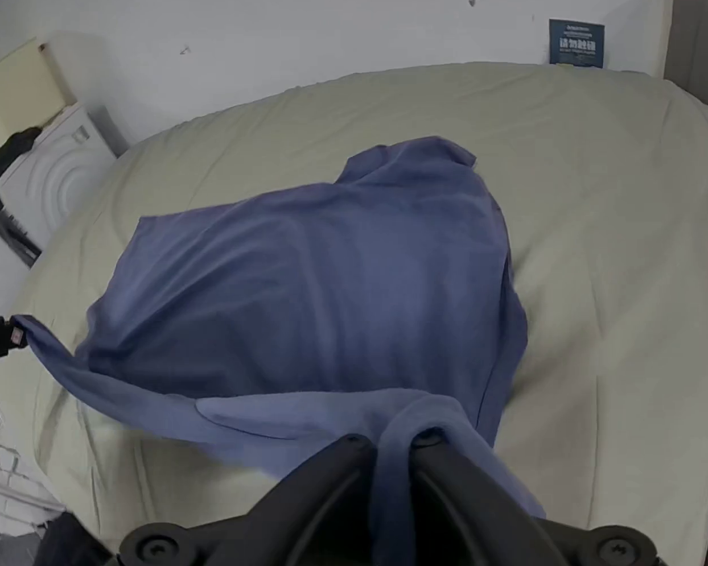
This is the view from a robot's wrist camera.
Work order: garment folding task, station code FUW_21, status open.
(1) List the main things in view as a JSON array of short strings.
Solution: ["blue garment", "table with a pale cloth cover", "black gripper", "white front-loading machine", "dark sign with white writing", "white wall"]
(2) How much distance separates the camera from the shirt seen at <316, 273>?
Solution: about 34.9 centimeters
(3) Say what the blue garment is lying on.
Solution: The blue garment is lying on a surface covered with a pale greenish-beige cloth.
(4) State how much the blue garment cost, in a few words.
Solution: Can't tell from the photo.
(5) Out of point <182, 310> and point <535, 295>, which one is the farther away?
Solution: point <182, 310>
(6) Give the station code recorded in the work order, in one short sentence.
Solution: The station code is FUW_21.
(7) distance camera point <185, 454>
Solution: about 27.2 centimeters
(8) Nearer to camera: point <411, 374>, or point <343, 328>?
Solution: point <411, 374>
